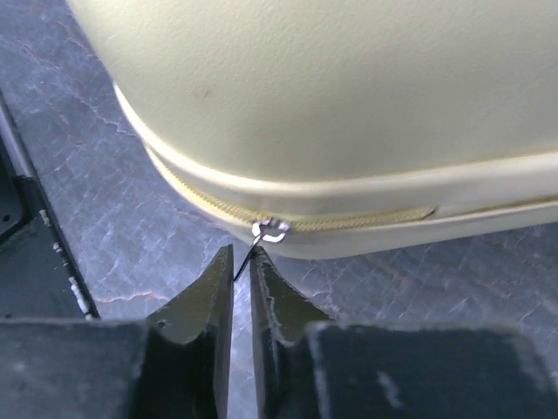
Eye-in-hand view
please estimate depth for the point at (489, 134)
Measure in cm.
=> about 12.3cm
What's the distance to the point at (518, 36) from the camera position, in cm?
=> about 9.7cm
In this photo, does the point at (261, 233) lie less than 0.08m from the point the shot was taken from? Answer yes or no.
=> no
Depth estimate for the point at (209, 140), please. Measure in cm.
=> about 12.0cm
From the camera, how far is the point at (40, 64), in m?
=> about 0.359m
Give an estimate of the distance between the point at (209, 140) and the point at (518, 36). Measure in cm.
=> about 8.6cm
